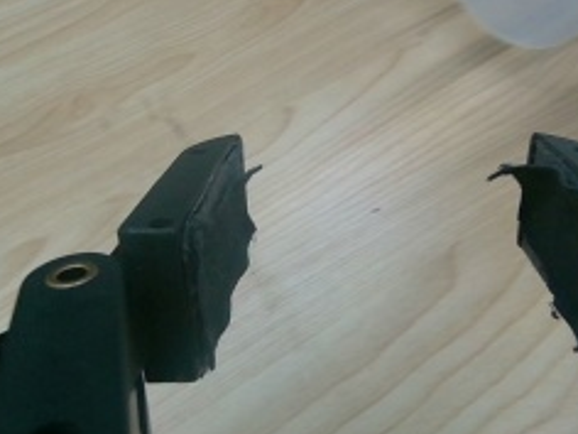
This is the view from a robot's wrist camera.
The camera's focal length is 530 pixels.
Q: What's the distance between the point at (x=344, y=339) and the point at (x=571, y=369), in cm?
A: approx. 8 cm
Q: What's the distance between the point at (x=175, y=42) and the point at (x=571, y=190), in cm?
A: approx. 23 cm
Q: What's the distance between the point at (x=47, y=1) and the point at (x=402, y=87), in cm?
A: approx. 20 cm
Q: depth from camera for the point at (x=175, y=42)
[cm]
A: approx. 27 cm
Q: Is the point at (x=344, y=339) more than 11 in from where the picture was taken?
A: no
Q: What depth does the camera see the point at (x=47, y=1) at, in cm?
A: approx. 30 cm
